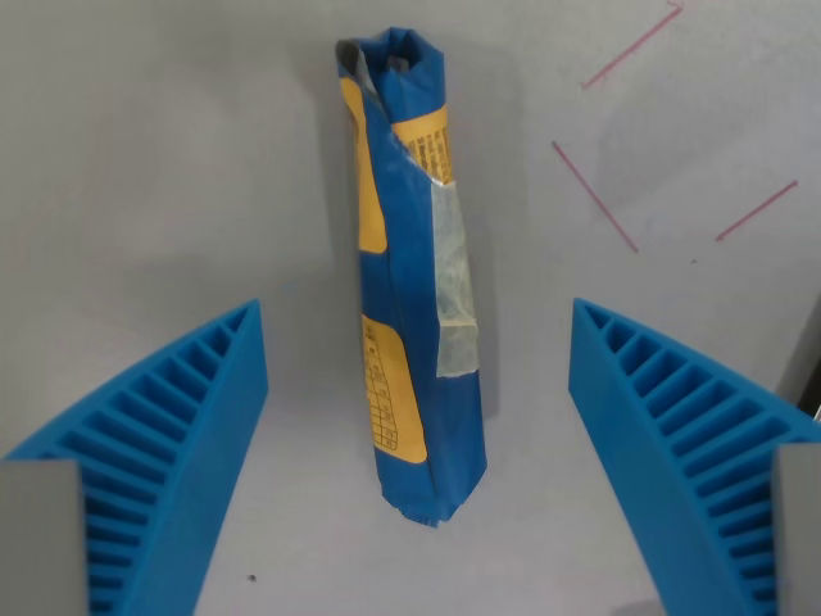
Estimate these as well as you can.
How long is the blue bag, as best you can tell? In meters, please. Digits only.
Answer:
0.153
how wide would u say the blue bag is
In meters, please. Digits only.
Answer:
0.032
